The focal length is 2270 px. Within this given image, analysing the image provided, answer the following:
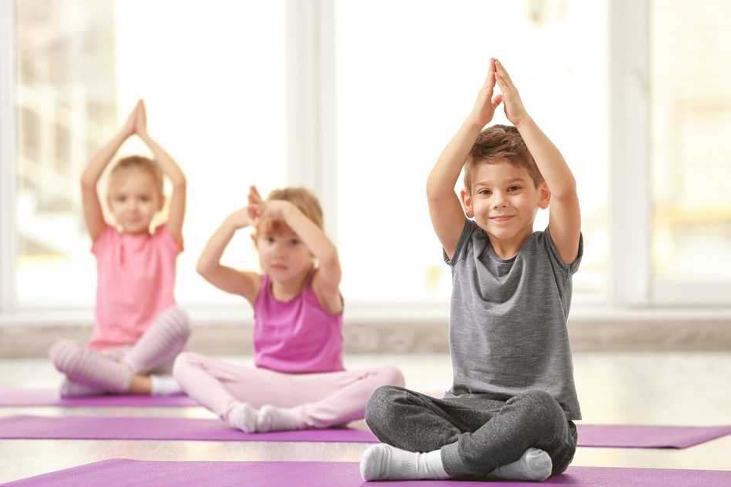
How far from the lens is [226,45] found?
865 cm

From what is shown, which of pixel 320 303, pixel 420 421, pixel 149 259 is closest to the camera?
pixel 420 421

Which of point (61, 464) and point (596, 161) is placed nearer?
point (61, 464)

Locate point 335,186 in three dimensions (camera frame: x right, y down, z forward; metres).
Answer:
(-0.11, -0.22, 8.52)

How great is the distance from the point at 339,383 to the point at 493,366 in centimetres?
117

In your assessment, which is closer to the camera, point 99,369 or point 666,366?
point 99,369

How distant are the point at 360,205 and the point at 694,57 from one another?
4.66ft

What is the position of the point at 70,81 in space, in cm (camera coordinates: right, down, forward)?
(-114, -63, 879)

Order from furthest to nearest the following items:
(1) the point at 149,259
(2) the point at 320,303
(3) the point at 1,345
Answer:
(3) the point at 1,345
(1) the point at 149,259
(2) the point at 320,303

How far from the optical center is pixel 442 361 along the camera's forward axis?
24.5ft

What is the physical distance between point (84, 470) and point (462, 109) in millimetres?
4987

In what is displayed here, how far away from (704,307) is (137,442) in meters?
4.09

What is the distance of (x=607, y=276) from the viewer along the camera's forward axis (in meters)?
8.40

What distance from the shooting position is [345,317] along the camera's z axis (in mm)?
8004

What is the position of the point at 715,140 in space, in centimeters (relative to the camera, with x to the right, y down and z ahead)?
(126, -37, 818)

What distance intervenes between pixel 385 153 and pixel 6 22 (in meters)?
1.51

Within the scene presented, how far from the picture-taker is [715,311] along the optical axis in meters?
8.00

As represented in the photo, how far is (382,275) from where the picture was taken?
28.8 ft

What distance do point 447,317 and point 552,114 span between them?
1040mm

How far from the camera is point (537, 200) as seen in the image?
3.81 m

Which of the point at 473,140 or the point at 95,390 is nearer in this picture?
the point at 473,140

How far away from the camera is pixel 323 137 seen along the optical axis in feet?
27.9

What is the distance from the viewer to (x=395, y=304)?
338 inches
